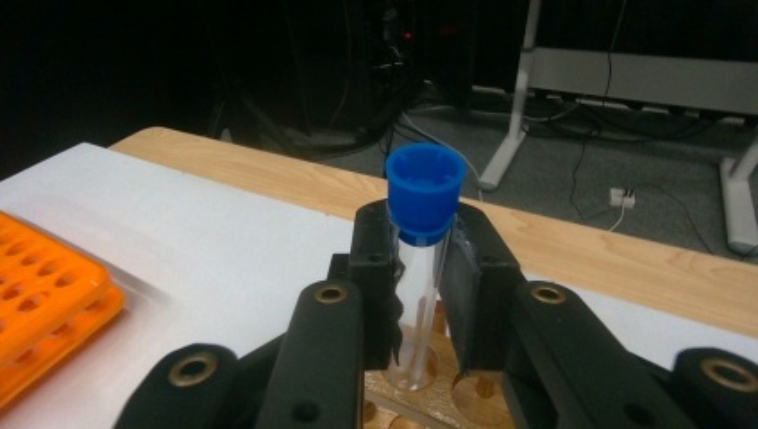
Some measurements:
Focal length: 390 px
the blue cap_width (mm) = 13
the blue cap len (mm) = 20
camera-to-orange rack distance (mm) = 245
